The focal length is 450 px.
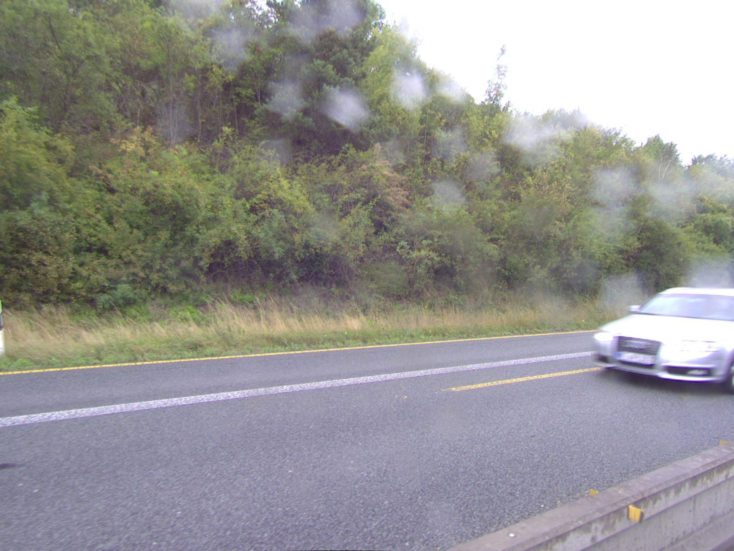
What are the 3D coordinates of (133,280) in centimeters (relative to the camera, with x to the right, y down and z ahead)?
(-589, 13, 1108)

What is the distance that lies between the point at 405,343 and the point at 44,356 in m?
6.82

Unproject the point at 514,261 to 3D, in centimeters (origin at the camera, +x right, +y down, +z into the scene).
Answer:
(606, -58, 1912)

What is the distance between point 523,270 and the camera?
19619mm

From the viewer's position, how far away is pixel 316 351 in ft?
30.5

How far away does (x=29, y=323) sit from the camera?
352 inches

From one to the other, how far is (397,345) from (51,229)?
26.6 feet

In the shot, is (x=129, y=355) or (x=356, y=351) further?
(x=356, y=351)

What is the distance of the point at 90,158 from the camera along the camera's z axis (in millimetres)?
11873

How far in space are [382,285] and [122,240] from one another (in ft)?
26.8

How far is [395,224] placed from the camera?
1674cm

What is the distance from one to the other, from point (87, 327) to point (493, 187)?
18.3 meters

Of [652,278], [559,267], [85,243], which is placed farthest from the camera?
[652,278]

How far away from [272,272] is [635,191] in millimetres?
21747

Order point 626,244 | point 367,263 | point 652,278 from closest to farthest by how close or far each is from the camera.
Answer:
point 367,263, point 626,244, point 652,278

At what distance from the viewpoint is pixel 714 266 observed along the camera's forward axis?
28312 mm

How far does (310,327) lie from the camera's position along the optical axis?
34.9ft

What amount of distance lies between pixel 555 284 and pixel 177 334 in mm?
17106

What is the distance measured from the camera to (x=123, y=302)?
34.6 ft

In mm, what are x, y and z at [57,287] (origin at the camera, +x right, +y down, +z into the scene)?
(-7138, 265, 10021)

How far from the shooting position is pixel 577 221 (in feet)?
69.3

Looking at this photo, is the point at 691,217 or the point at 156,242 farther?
the point at 691,217

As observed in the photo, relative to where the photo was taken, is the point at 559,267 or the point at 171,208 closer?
the point at 171,208
